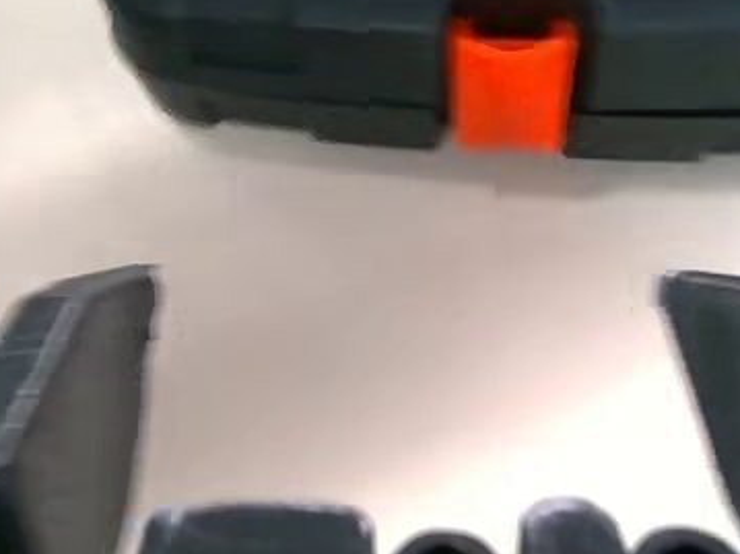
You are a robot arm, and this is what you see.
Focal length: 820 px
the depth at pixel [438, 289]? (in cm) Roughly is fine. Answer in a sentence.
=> Pixel [438, 289] is at a depth of 21 cm.
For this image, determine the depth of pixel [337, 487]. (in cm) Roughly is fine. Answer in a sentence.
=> The estimated depth of pixel [337, 487] from the camera is 20 cm.
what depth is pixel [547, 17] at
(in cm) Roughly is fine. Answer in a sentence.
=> The camera sees pixel [547, 17] at a depth of 20 cm.
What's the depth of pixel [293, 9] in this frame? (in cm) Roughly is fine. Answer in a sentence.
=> From where the picture was taken, pixel [293, 9] is about 21 cm away.
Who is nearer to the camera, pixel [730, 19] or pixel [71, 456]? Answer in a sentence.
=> Out of pixel [730, 19] and pixel [71, 456], closest to the camera is pixel [71, 456].
